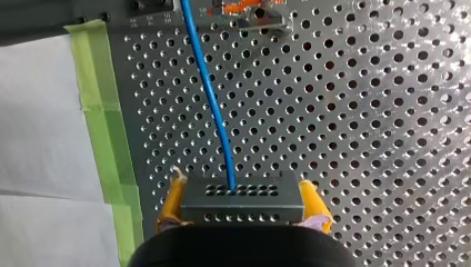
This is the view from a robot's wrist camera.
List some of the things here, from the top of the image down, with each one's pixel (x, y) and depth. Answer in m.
1. green tape: [91, 50], 0.381 m
2. white paper sheet: [46, 149], 0.435 m
3. white paper sheet: [33, 231], 0.487 m

